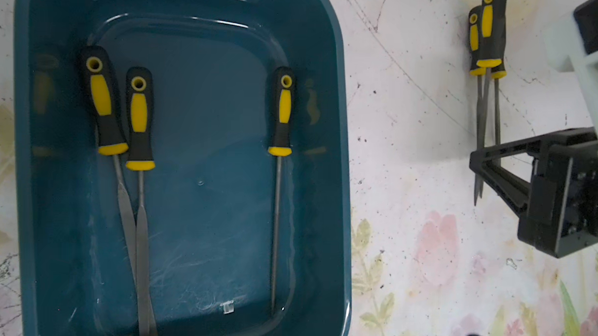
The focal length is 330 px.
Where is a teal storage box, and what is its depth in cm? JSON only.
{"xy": [192, 6], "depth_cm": 22.4}
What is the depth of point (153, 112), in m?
0.22
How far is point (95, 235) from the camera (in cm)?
20.7
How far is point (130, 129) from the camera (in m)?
0.21
